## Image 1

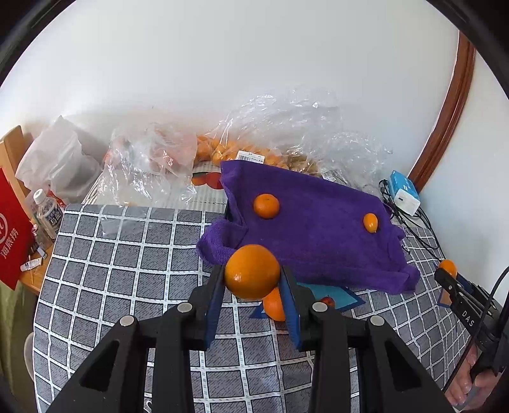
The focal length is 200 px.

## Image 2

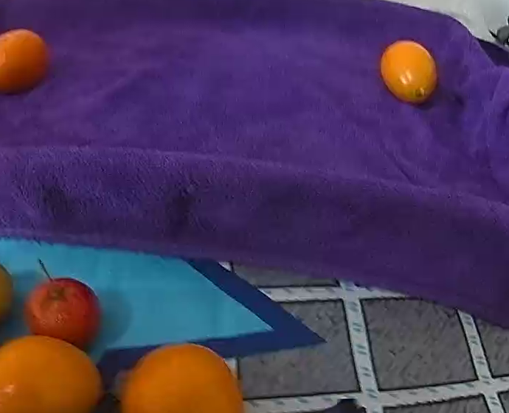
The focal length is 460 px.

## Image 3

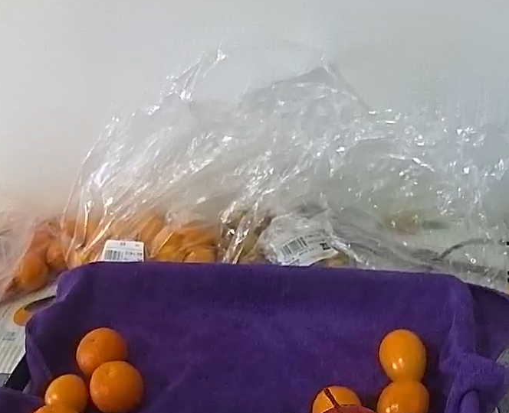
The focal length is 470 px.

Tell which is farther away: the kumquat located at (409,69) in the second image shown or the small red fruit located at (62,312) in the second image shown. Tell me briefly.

My answer is the kumquat.

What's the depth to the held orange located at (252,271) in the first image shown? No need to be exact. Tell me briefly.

That's 103 mm.

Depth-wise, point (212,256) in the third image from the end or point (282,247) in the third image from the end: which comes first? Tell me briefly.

Point (212,256) in the third image from the end.

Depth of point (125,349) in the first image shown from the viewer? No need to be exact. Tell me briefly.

46 mm.

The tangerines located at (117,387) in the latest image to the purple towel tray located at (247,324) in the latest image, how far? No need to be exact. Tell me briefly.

I'd say 118 mm.

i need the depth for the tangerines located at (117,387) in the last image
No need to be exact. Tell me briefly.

Roughly 300 mm.

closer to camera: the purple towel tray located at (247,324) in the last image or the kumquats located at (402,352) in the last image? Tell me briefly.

The kumquats is closer to the camera.

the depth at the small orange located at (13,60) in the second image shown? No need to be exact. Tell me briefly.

Roughly 215 mm.

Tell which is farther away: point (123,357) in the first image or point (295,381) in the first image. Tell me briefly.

Point (295,381) in the first image, it's more distant.

